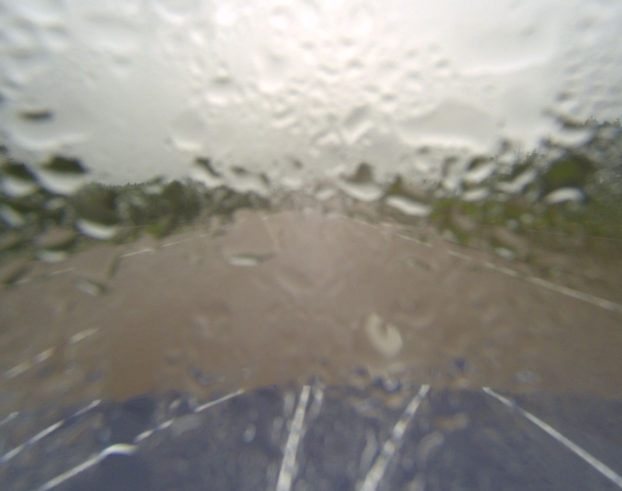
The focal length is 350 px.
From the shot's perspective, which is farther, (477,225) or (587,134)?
(587,134)

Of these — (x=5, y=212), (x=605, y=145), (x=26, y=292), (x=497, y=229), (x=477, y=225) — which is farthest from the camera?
(x=605, y=145)

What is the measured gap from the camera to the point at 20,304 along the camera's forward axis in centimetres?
671

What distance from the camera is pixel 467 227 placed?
12.8 meters

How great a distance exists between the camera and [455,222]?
14020 millimetres

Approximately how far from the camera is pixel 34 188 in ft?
164

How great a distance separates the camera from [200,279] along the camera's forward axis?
8.59 metres

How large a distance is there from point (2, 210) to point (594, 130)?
10196cm

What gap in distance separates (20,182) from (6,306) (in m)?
58.6

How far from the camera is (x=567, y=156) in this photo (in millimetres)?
71678

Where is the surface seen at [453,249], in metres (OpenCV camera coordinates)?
(5.06, 0.09, 12.58)

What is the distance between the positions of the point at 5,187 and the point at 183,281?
52319 millimetres

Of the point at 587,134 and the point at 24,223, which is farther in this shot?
the point at 587,134

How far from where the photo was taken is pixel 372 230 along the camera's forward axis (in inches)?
905

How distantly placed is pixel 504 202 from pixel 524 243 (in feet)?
12.6

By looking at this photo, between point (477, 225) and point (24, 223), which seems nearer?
point (477, 225)

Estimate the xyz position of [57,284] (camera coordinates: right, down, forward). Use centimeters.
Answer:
(-607, 90, 846)

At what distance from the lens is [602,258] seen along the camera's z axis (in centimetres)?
670

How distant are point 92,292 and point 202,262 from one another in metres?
3.78

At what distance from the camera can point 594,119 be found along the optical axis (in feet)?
228

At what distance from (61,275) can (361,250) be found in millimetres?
9291

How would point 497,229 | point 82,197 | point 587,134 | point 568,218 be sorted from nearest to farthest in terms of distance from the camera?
point 568,218 < point 497,229 < point 82,197 < point 587,134

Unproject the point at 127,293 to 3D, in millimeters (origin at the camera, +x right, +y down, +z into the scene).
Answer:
(-3792, 961, 7332)
